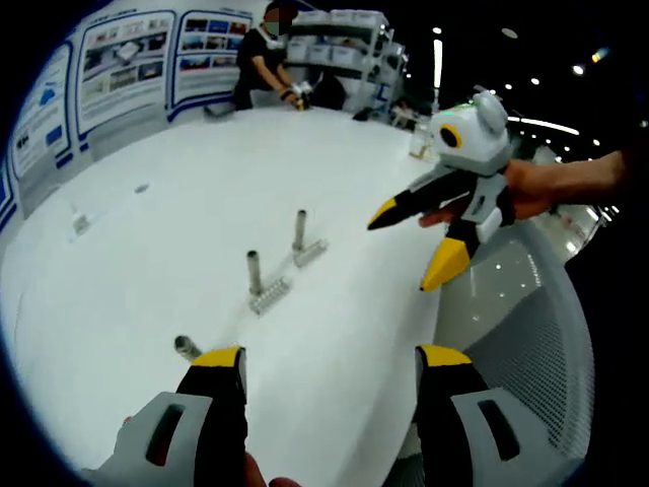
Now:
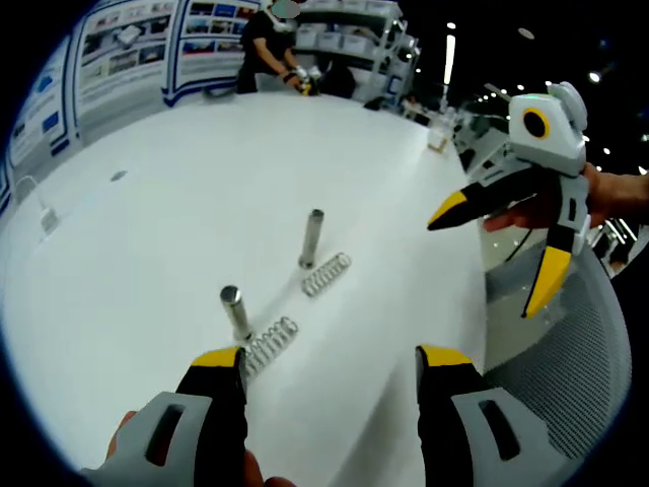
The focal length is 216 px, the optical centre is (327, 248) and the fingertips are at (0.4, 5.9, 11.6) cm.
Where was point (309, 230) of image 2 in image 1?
[298, 223]
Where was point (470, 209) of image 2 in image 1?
[400, 212]
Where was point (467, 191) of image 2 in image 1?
[399, 197]
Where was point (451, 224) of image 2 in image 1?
[387, 224]
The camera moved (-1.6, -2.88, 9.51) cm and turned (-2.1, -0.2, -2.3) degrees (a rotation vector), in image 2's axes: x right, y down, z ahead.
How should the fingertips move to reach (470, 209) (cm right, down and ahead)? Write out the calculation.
In image 1: (400, 212)
Lens distortion: too large to triangulate
Estimated depth ~ 16.2 cm
Right of the camera ~ 12.9 cm
Down from the camera ~ -3.5 cm
From the fingertips = (right, down, depth) - fingertips = (12.9, -3.5, 16.2) - (0.4, 5.9, 11.6) = (12.5, -9.4, 4.6) cm
Is that point where the fingertips would close? no
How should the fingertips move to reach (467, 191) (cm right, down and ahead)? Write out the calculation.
In image 1: (399, 197)
Lens distortion: too large to triangulate
Estimated depth ~ 16.5 cm
Right of the camera ~ 13.1 cm
Down from the camera ~ -5.3 cm
From the fingertips = (right, down, depth) - fingertips = (13.1, -5.3, 16.5) - (0.4, 5.9, 11.6) = (12.7, -11.2, 4.9) cm
Is that point where the fingertips would close? no
